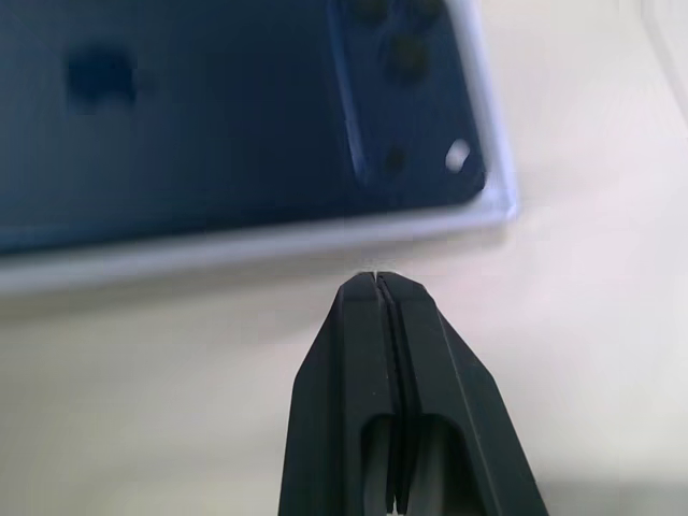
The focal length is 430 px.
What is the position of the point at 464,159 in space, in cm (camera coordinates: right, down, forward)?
(3.9, -3.0, 13.0)

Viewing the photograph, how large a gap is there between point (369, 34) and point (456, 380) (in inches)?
4.07

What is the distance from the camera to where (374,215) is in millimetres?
116

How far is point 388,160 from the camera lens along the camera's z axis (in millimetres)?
116

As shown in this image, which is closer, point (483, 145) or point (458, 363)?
point (458, 363)

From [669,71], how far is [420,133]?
0.138 m

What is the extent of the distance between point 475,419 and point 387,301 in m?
0.025

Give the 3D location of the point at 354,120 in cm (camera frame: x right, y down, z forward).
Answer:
(0.4, -3.7, 11.4)

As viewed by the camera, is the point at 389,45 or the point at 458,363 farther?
the point at 389,45

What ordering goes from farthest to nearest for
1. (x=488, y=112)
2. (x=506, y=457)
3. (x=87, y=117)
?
(x=488, y=112) → (x=87, y=117) → (x=506, y=457)

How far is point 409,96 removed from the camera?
0.399ft

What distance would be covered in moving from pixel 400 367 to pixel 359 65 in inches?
3.53

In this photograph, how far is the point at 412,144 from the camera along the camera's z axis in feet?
0.392

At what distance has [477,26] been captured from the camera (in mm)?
146

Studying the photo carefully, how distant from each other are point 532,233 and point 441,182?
0.039m

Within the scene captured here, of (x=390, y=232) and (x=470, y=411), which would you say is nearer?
(x=470, y=411)

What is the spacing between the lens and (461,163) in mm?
129

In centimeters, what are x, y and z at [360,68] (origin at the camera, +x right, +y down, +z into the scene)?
(0.6, -5.3, 11.9)

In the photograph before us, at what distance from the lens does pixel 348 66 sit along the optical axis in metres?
0.119

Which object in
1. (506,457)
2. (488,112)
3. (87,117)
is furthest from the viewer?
(488,112)

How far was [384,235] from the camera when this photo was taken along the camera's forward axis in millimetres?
117

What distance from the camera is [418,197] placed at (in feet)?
0.398

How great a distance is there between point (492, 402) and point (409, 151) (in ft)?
0.252
